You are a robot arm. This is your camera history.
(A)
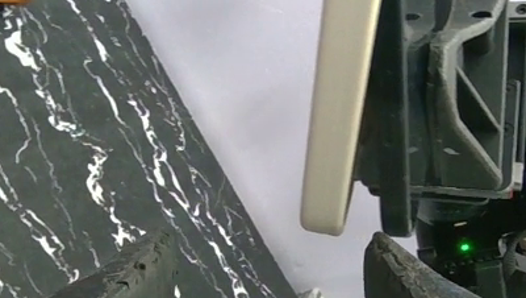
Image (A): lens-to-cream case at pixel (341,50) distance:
129 mm.
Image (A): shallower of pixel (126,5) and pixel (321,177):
Pixel (321,177).
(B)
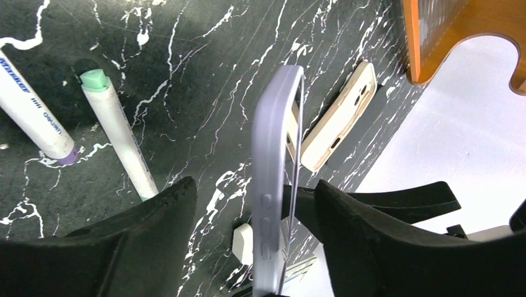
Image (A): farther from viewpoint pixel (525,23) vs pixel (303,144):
Pixel (303,144).
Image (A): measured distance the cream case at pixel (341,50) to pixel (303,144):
648 mm.
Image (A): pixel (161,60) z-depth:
772 mm.
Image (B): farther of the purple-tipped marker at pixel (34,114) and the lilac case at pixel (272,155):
The purple-tipped marker.
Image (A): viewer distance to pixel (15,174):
472 mm.
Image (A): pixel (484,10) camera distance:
224 mm.
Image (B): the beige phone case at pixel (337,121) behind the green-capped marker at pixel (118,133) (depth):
211 mm.
